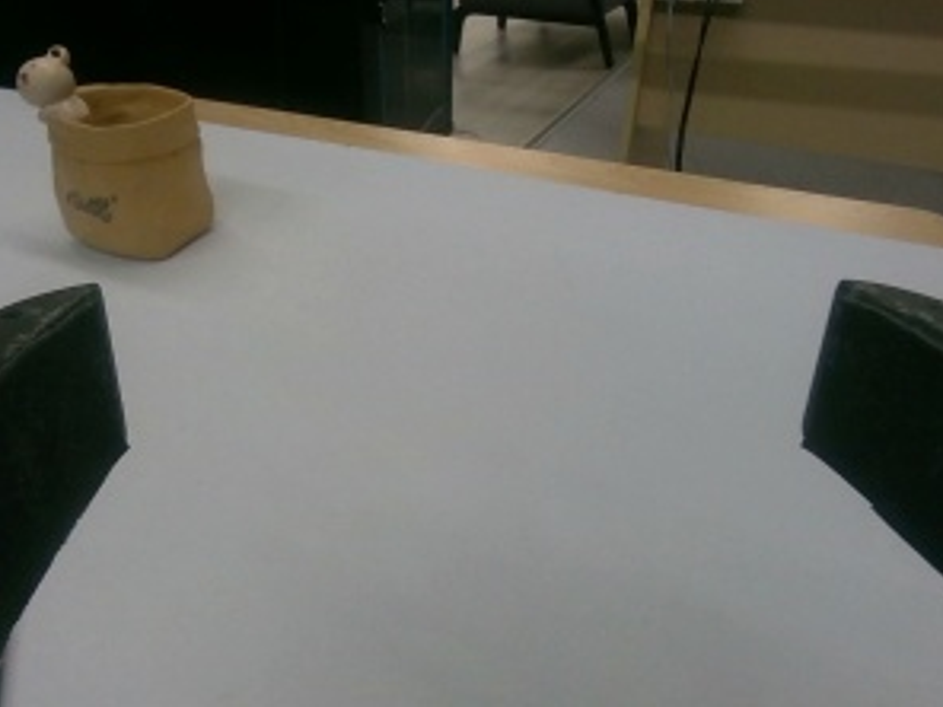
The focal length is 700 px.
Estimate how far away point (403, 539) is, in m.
0.226
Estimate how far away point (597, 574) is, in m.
0.212
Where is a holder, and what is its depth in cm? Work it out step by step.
Position in the image: (129, 164)
Opposite edges: (54, 185), (201, 157)
Size in the image = sqrt((201 - 54)^2 + (185 - 157)^2) = 150 px
True size: about 7.9 cm
Distance = focal length * true size / size in the image = 700 * 7.9 / 150 = 36.9 cm
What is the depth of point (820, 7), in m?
1.297
